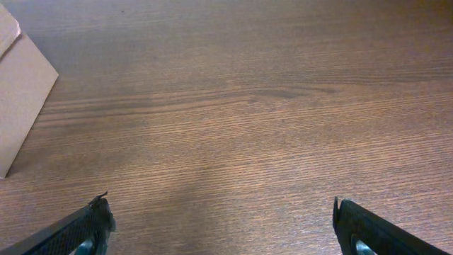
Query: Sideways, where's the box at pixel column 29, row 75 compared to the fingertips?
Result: 20.1 cm left.
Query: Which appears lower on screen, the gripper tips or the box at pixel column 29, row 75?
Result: The gripper tips.
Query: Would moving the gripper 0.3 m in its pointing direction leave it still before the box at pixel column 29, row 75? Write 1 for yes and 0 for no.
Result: 0
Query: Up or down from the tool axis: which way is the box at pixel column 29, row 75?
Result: Up.
